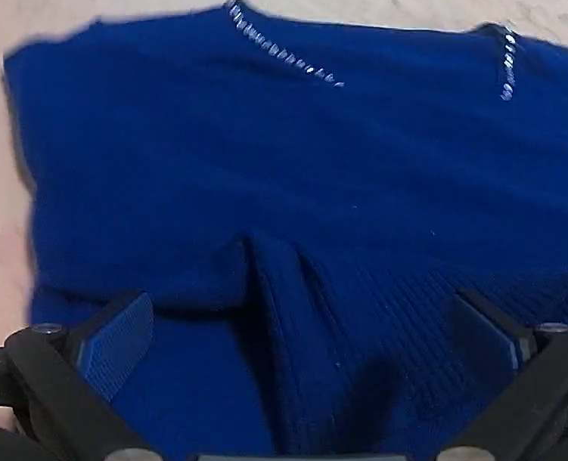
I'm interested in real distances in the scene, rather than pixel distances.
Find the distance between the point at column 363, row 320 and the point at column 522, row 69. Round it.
~24 centimeters
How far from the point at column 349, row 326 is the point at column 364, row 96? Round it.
~15 centimeters
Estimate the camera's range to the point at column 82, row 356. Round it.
~10 centimeters
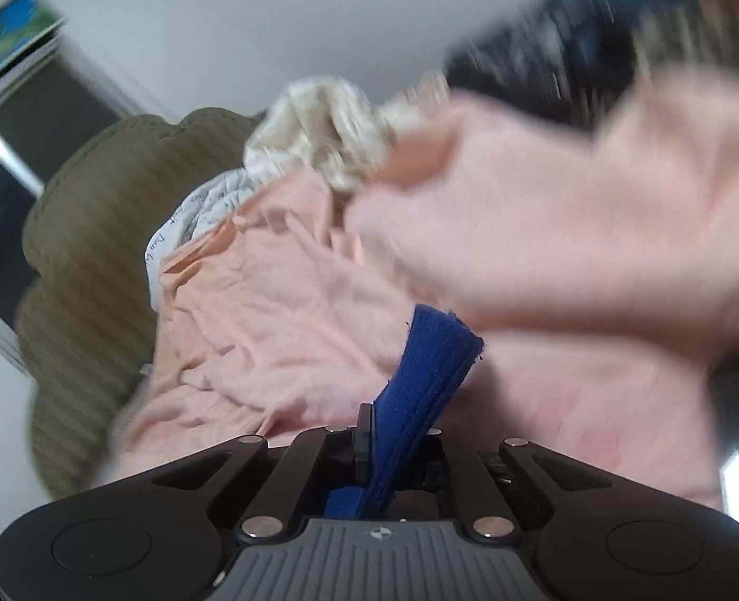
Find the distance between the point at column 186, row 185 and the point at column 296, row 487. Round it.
~166 centimeters
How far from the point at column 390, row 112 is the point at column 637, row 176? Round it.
~44 centimeters
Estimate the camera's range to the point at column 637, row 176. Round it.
~13 centimeters
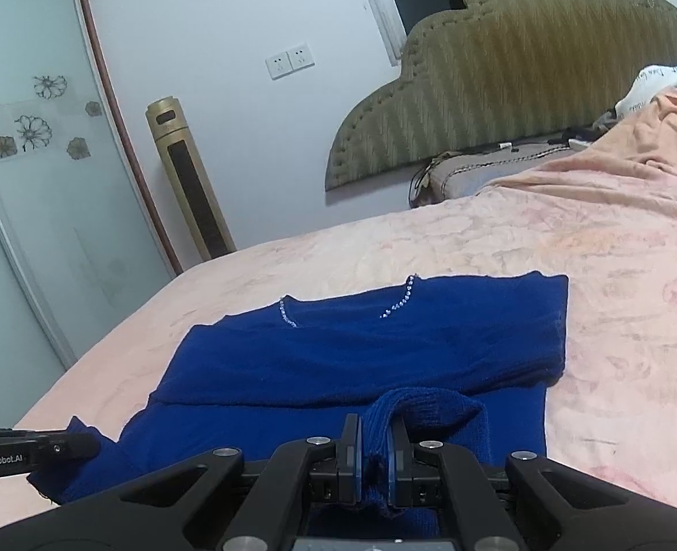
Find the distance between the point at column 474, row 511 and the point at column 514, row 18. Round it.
~173 centimeters
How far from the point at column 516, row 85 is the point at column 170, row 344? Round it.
~148 centimeters
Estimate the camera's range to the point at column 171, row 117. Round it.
~135 centimeters
